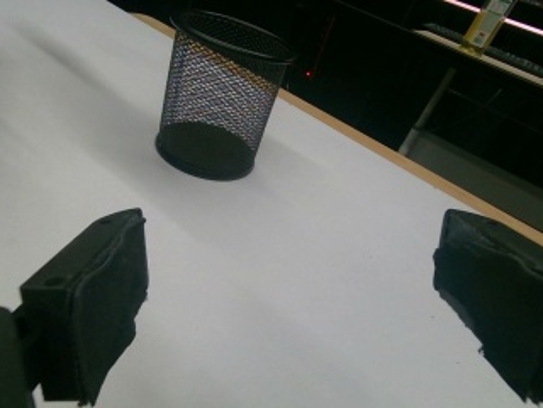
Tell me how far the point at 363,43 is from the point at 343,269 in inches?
64.73

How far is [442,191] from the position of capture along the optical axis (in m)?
0.419

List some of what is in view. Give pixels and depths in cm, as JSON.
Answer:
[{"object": "worktop", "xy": [307, 255], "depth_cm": 24.7}]

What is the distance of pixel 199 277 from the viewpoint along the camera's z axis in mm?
201

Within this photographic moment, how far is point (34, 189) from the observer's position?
0.696ft

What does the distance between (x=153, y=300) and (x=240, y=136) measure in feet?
0.450

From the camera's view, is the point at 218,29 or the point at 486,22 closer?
the point at 218,29

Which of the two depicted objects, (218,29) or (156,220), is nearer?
(156,220)

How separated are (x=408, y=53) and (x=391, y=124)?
30.2 cm

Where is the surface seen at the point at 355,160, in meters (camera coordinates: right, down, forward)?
(0.091, -0.047, 0.405)

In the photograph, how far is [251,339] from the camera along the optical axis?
0.596 feet

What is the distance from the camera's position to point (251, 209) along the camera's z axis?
0.269m

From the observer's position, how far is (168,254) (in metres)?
0.208

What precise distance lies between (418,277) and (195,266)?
163 mm

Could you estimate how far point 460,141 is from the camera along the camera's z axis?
164.9cm

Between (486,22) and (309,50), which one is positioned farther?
(309,50)

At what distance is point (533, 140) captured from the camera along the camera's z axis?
4.985ft

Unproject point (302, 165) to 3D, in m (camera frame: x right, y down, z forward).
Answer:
(0.030, -0.036, 0.353)
